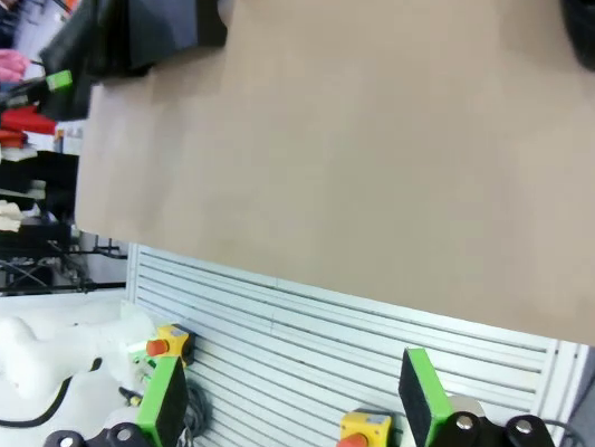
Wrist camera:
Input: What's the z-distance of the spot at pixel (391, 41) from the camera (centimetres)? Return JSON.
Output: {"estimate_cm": 47}
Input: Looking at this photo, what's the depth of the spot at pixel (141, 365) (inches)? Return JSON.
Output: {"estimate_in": 35}
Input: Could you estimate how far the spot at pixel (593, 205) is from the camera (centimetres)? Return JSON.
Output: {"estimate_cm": 33}
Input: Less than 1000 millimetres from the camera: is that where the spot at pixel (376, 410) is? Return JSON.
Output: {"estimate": true}
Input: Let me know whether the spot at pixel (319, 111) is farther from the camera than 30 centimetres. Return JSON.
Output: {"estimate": true}
